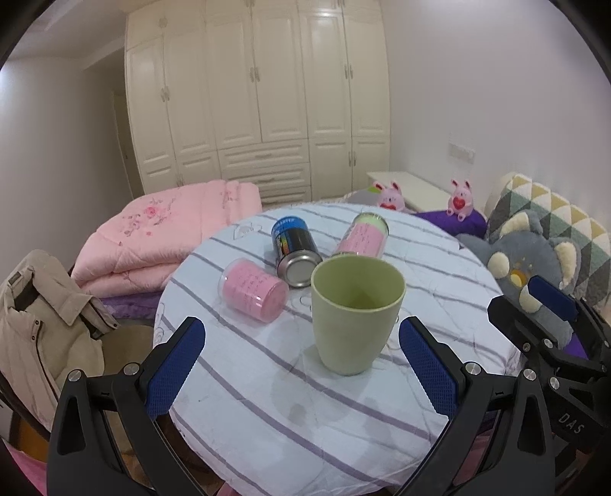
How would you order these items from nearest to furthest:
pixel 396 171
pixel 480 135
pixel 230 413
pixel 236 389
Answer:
pixel 230 413
pixel 236 389
pixel 480 135
pixel 396 171

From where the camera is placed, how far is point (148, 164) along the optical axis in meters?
1.719

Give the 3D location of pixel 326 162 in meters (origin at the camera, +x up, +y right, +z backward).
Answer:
(0.810, 0.235, -2.021)

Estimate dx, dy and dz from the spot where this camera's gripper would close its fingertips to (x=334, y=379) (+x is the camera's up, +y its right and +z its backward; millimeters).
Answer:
(-93, 34, -78)

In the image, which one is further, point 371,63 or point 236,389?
point 371,63

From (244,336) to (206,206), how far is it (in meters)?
1.023

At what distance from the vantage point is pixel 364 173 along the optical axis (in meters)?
2.125

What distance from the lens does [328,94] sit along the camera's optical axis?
169.3cm

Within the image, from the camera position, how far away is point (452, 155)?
1208mm

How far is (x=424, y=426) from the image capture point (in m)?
0.147

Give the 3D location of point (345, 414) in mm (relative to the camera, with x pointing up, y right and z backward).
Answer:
(-147, 40, -174)

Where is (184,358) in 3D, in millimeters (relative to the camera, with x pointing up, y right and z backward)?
(-45, -49, -84)

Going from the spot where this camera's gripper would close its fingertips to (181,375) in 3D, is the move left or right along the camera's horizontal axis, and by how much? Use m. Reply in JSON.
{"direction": "left", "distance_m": 0.049}

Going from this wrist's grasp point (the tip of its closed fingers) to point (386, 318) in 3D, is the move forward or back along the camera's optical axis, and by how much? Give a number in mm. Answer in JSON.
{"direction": "forward", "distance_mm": 32}

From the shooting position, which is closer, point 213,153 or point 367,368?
point 367,368

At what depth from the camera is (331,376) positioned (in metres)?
0.212

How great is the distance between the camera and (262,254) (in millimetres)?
413

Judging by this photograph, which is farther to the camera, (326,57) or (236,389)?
(326,57)

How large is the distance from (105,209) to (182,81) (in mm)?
1901

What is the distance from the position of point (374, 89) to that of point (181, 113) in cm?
172.0

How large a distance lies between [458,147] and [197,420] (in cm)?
167.3

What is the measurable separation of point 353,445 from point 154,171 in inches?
91.00

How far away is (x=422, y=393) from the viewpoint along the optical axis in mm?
178

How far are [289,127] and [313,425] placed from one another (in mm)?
2052

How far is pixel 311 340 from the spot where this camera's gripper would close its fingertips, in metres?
0.141

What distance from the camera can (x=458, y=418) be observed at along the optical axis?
0.043m

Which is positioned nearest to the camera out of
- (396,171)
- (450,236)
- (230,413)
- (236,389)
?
(230,413)
